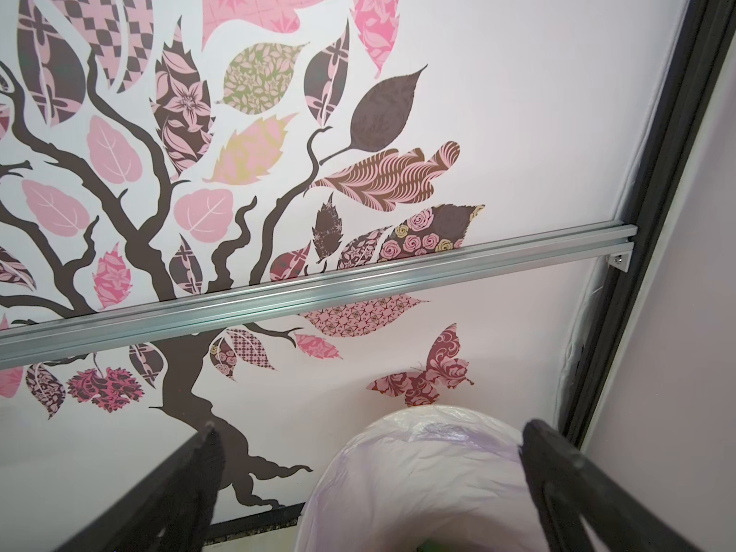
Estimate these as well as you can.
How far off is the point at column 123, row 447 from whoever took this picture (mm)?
487 millimeters

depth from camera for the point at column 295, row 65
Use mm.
275 millimeters

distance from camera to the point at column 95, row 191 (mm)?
304 millimeters

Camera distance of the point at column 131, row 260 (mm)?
346 millimeters

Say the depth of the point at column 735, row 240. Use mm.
314 millimeters

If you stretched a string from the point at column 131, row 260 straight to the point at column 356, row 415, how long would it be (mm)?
391 millimeters

